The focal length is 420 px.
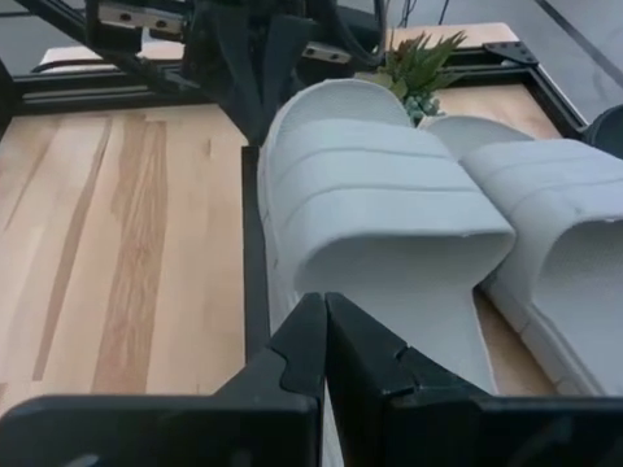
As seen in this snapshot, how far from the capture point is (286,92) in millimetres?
260

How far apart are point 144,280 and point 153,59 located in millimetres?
382

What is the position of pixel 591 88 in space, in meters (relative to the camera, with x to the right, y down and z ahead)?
(1.318, -0.685, 2.079)

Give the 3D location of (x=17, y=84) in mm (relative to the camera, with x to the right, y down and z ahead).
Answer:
(-400, -202, 543)

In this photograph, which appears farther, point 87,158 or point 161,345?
point 87,158

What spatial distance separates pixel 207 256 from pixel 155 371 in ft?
0.401

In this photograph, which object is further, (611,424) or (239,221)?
(239,221)

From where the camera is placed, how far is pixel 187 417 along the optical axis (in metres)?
0.034

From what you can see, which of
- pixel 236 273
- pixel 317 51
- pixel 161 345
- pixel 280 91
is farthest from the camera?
pixel 236 273

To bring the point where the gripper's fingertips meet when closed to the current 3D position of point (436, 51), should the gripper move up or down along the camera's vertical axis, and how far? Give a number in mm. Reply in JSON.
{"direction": "up", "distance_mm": 215}

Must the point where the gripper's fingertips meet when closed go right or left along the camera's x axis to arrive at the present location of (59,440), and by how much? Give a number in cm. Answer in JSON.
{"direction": "left", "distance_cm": 2.4}

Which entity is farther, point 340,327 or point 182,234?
point 182,234

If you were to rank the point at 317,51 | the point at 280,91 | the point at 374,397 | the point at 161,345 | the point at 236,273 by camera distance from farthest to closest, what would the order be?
the point at 236,273
the point at 161,345
the point at 317,51
the point at 280,91
the point at 374,397

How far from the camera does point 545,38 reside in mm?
2370

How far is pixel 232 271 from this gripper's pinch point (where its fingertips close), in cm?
31.2

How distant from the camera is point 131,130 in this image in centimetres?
53.6

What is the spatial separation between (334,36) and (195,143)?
281 mm

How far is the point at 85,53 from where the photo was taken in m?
0.612

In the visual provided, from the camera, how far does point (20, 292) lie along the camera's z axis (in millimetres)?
383

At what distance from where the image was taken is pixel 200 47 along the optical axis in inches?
9.93

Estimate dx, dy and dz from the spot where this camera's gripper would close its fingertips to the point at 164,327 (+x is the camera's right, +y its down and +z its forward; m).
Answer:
(-0.135, 0.065, 0.260)

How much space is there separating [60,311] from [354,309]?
1.226 feet

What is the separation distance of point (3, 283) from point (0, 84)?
28.7 centimetres

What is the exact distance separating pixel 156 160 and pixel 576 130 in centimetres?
50.7

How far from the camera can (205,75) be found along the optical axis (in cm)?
26.7

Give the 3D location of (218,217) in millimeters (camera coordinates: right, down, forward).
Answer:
(-101, -18, 452)

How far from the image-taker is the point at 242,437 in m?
0.035
